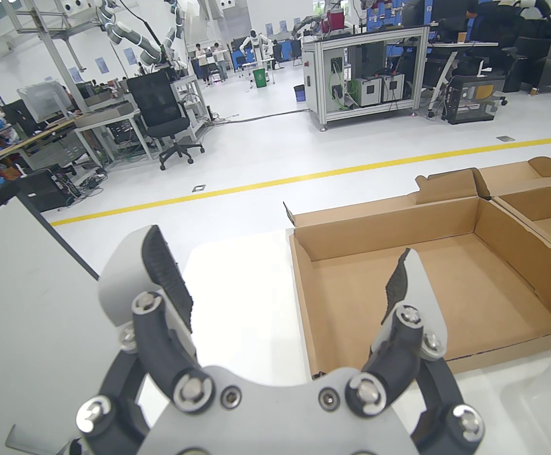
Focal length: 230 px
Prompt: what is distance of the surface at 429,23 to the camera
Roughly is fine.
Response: approx. 92 inches

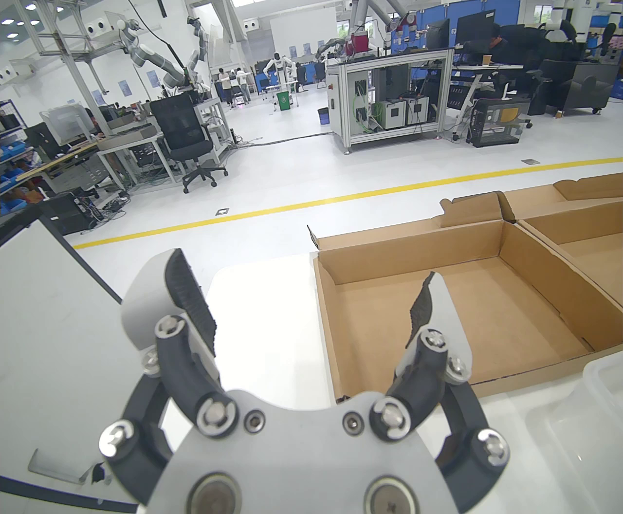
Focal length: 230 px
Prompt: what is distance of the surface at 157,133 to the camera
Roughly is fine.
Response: approx. 118 inches

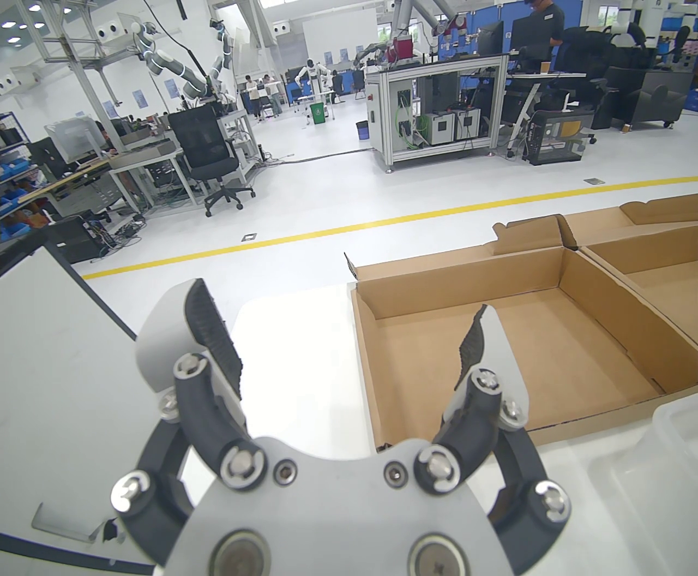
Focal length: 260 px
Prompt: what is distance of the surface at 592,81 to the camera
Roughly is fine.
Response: approx. 90 inches

